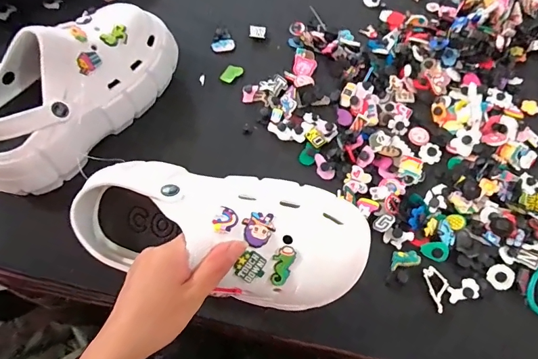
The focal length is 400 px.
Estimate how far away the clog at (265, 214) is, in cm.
35.1
